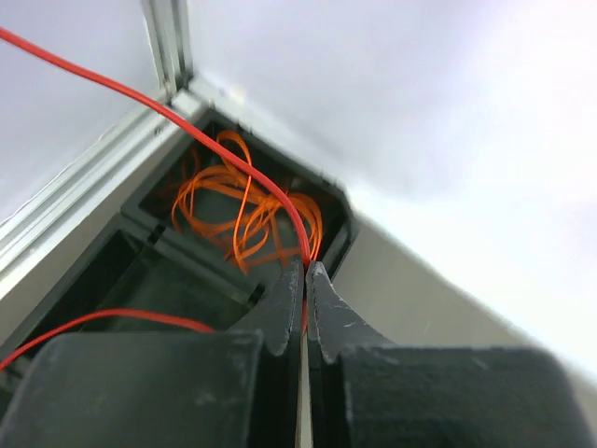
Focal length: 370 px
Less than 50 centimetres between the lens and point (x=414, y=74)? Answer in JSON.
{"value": true}
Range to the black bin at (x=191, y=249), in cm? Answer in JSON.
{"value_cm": 27.9}
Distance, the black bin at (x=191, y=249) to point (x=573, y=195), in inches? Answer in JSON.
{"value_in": 11.6}
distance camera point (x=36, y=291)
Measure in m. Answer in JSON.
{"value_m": 0.316}
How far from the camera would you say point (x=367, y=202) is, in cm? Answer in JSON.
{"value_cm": 42.1}
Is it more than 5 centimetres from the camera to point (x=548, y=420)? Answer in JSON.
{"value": false}
